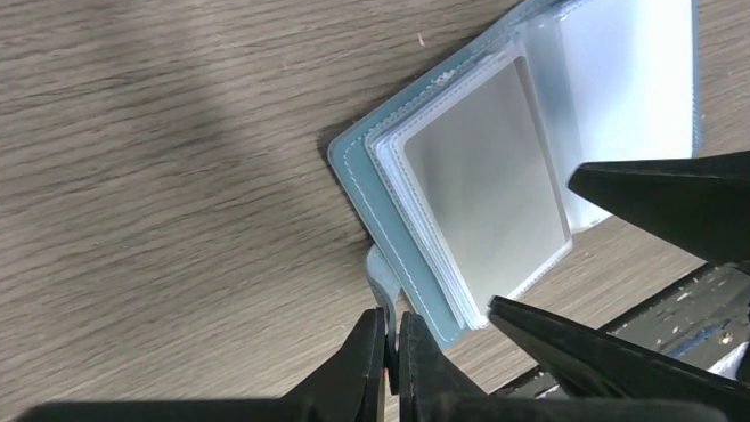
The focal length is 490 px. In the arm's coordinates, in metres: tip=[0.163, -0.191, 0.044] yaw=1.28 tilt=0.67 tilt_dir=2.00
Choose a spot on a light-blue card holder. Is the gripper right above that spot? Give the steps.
Light-blue card holder: at (563, 92)
Where the gripper would land: (340, 275)
Error right in the image ≈ 0.083 m
Error up in the image ≈ 0.059 m
Image right, in the arm's axes = (cos(yaw), sin(yaw)) = (cos(1.28), sin(1.28)) = (0.287, 0.958)
Image up, in the arm's axes = (-sin(yaw), cos(yaw)) = (-0.958, 0.287)
Move = error right * image right + error up * image up = 0.083 * (0.287, 0.958) + 0.059 * (-0.958, 0.287) = (-0.033, 0.096) m
Goal = tip + move = (0.163, -0.191) + (-0.033, 0.096) = (0.130, -0.095) m
Distance to move = sqrt((-0.033)^2 + 0.096^2) = 0.102 m
Lined up (within 0.02 m)? 0.102 >= 0.02, so no
